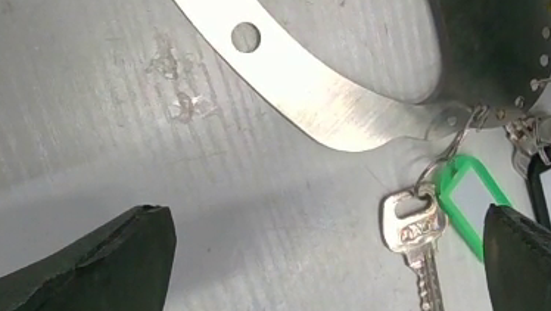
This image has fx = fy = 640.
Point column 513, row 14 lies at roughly 223 mm from the camera.
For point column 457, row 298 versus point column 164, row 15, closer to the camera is point column 164, row 15.
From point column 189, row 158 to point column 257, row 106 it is 26 mm.
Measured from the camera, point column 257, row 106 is 199 mm away.
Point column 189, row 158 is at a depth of 193 mm.
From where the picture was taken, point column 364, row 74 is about 209 mm away.
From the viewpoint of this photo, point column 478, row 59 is 220 mm away.
